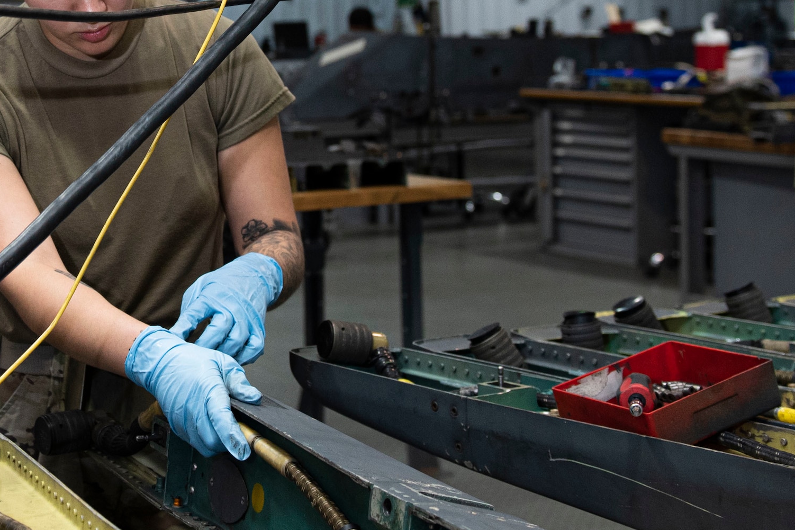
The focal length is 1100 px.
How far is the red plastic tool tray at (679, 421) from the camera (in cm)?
106.7
